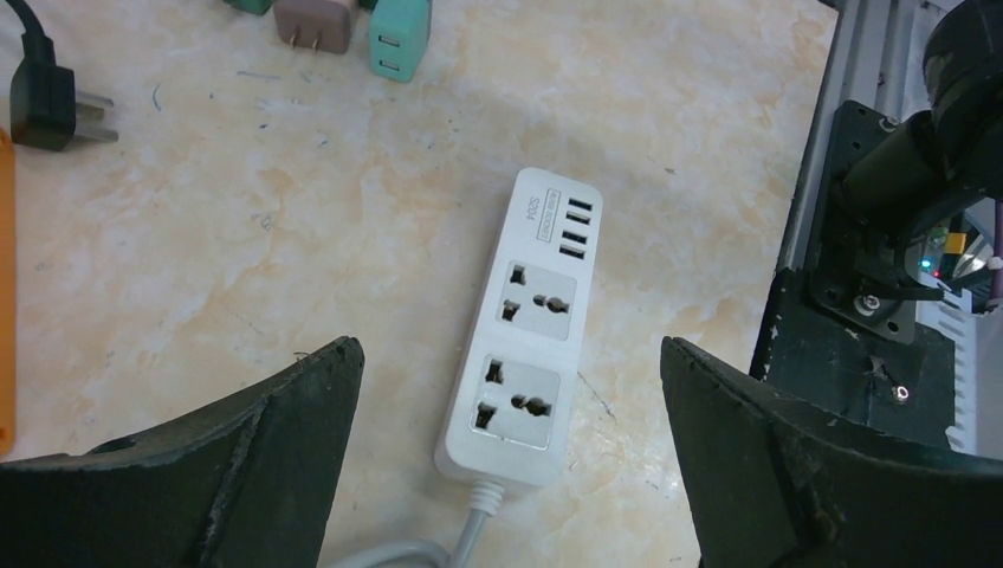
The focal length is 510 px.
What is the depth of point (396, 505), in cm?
21.8
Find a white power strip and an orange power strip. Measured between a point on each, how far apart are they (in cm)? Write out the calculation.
White power strip: at (503, 443), depth ≈ 20.1 cm
Orange power strip: at (8, 212), depth ≈ 23.2 cm
Offset across the image ≈ 24.6 cm
Depth offset = 23.2 - 20.1 = 3.1 cm
Total distance = √(offset across the image² + depth offset²) = √(24.6² + 3.1²) = 24.8 cm
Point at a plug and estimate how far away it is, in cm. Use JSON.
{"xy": [57, 113], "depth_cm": 23.2}
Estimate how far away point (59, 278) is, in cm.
22.9
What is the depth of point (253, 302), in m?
0.242
